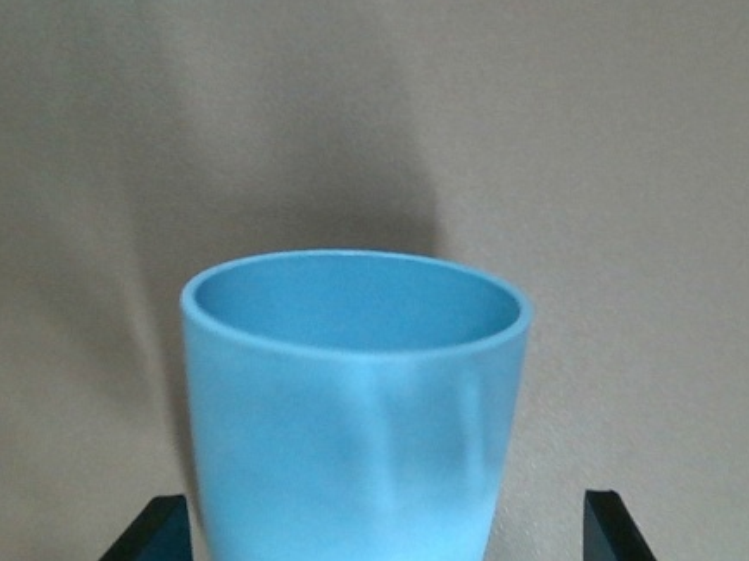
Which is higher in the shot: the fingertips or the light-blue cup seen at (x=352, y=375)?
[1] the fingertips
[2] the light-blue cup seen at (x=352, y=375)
[2]
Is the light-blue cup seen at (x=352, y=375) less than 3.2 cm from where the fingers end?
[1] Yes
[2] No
[2]
